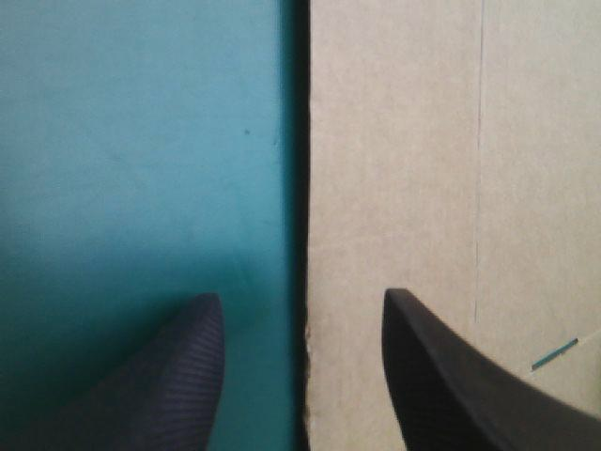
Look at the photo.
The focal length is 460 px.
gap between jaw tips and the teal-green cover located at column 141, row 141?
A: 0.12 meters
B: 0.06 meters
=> B
